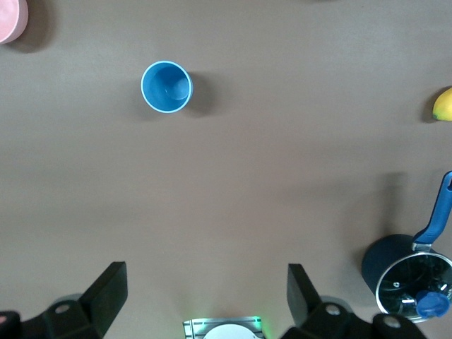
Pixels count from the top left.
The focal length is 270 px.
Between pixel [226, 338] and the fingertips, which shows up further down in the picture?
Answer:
pixel [226, 338]
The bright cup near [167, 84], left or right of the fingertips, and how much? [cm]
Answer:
left by 10.2 centimeters
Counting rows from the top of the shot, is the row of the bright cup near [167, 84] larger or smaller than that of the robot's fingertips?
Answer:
smaller
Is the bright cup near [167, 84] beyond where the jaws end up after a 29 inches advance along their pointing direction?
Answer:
no
